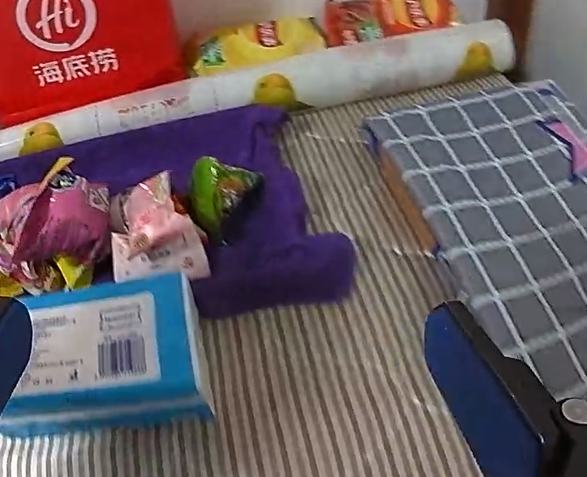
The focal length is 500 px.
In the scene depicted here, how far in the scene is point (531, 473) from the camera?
73 millimetres

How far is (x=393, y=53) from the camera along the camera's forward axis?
19.95 inches

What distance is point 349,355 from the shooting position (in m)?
0.35

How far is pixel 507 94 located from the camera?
473mm

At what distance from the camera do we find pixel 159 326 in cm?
29.8

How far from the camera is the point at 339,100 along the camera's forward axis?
521 millimetres

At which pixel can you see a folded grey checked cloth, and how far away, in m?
(544, 213), 0.384 m

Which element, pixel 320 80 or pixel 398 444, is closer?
pixel 398 444

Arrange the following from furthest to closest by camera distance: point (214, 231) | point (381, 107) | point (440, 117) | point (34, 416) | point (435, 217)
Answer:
point (381, 107) → point (440, 117) → point (214, 231) → point (435, 217) → point (34, 416)

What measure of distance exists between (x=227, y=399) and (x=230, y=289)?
0.259ft

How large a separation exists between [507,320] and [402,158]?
0.17m

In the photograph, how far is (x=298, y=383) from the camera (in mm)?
334

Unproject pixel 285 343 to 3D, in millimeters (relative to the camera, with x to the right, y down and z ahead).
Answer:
(-4, 76, 356)

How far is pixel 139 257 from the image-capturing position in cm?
37.3

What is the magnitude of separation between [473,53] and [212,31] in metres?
0.32

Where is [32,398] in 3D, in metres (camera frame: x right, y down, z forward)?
(-0.155, 0.105, 0.267)

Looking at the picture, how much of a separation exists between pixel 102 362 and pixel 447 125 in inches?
14.22

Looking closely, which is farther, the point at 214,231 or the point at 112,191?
the point at 112,191
